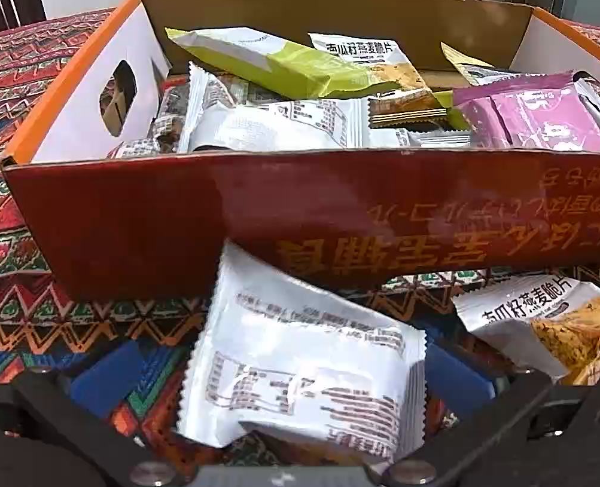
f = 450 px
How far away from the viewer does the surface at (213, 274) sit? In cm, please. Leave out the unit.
16.0
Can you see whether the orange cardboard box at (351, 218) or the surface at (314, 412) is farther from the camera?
orange cardboard box at (351, 218)
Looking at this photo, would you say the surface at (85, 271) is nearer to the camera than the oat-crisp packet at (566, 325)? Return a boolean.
false
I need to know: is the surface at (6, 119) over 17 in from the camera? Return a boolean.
false
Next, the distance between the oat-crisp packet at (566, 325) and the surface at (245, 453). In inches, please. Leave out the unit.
4.5
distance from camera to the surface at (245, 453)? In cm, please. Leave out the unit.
13.0
